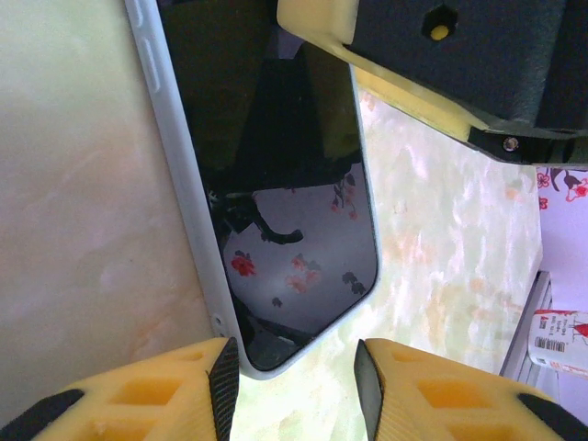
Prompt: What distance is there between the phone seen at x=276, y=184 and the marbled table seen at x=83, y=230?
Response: 5 cm

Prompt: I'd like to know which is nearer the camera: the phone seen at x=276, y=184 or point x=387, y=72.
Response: point x=387, y=72

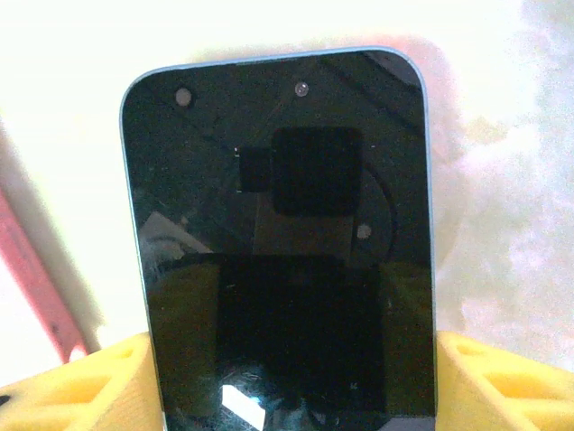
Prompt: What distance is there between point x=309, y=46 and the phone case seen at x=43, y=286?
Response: 10 cm

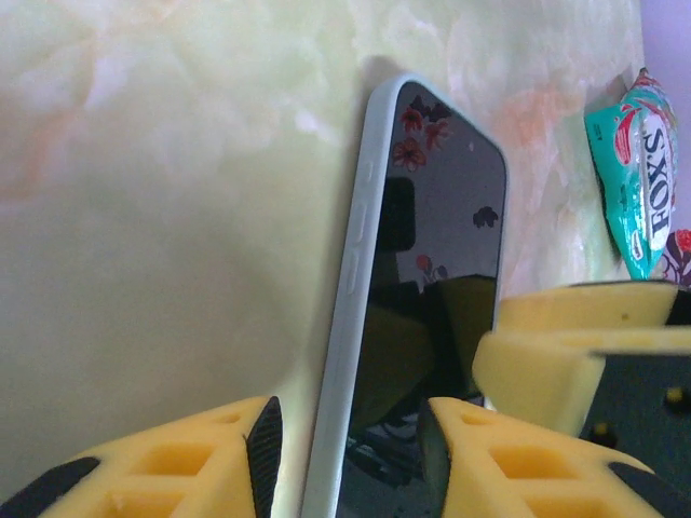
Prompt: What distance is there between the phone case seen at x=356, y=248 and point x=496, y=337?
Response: 5 cm

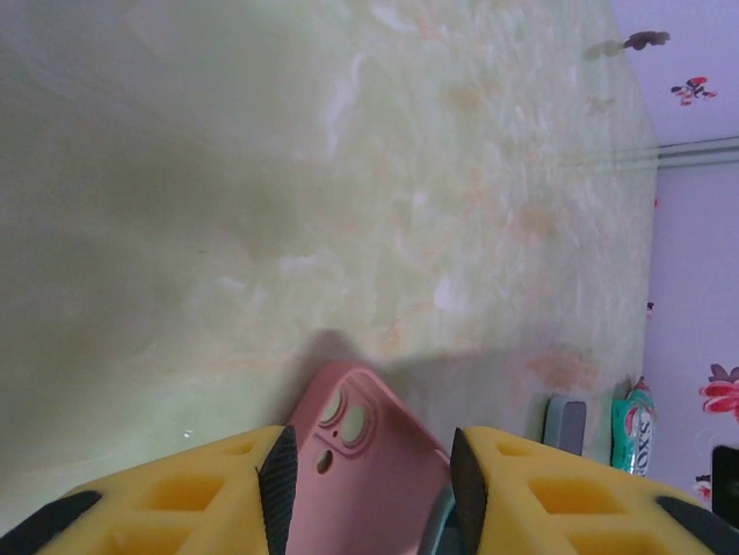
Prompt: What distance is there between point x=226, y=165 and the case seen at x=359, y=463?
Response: 11 cm

